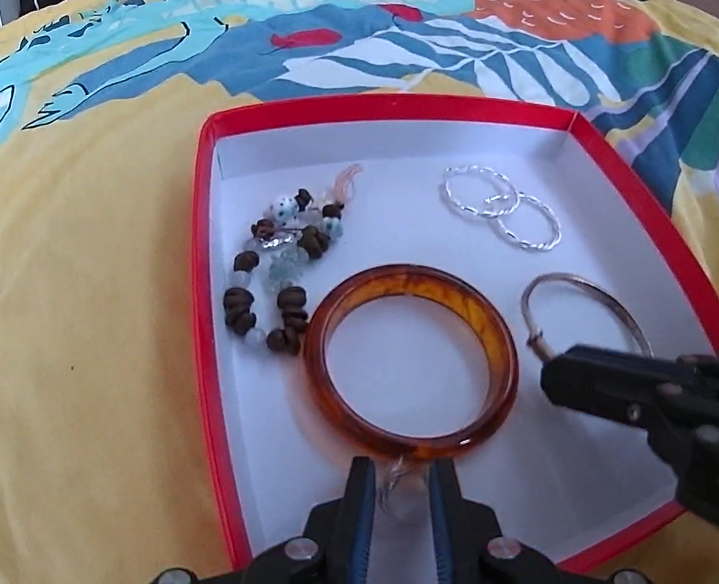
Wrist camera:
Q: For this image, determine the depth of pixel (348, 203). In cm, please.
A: 18.9
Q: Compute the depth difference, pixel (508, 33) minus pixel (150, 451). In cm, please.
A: 26.6
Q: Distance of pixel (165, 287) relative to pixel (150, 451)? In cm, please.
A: 6.5
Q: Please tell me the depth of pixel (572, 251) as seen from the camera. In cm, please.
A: 19.0
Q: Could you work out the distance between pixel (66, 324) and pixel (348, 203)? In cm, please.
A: 13.6
